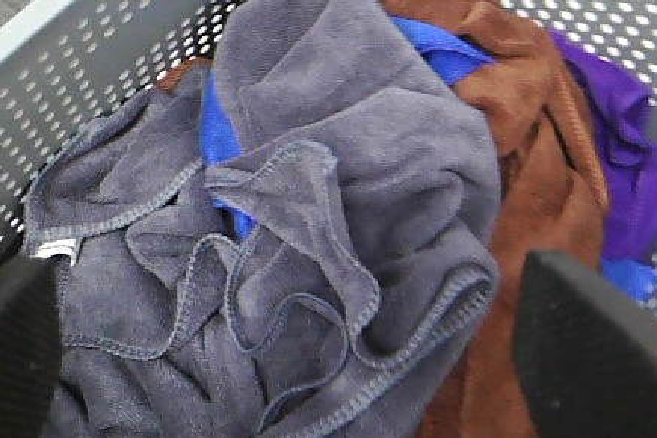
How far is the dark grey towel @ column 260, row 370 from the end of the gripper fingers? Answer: Looks like 21.0 cm.
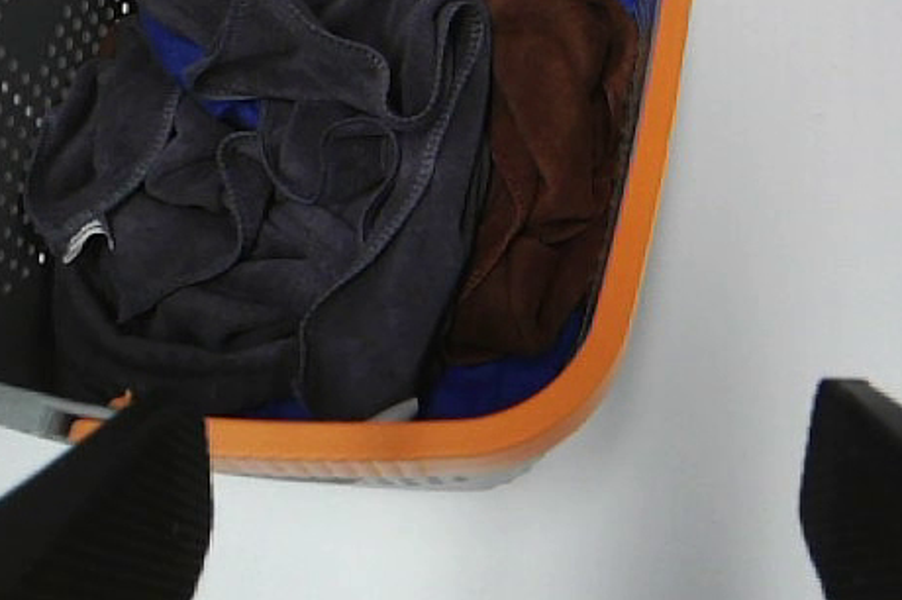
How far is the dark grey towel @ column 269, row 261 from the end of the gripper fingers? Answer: Looks like 29.1 cm.
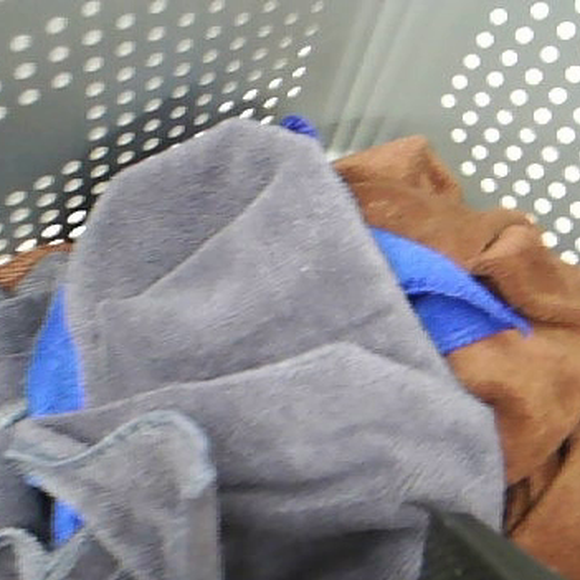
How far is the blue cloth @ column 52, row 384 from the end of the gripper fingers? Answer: Looks like 12.8 cm.
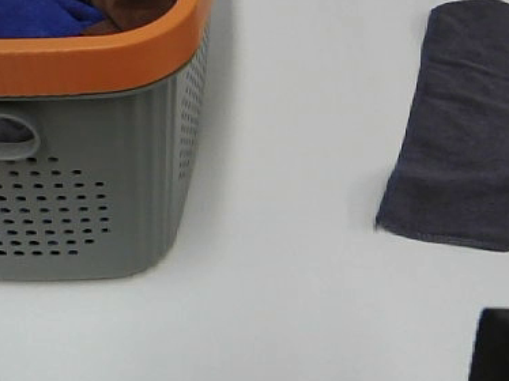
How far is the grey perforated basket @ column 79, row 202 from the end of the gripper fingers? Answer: Looks like 25.2 cm.
